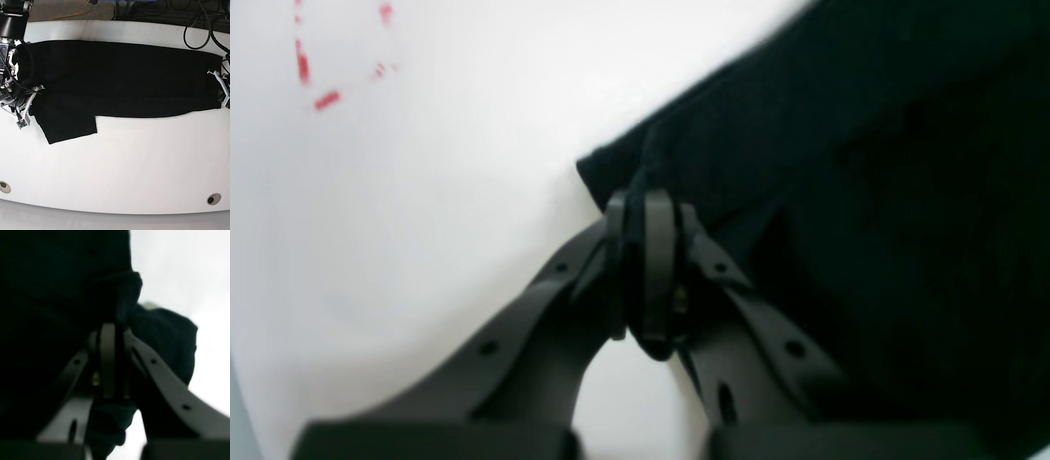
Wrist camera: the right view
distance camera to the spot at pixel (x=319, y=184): 21.9 cm.
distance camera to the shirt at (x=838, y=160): 14.4 cm.
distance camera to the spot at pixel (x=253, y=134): 23.9 cm.
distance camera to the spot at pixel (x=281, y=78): 23.3 cm.
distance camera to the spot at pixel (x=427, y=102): 19.8 cm.
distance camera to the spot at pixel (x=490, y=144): 18.5 cm.
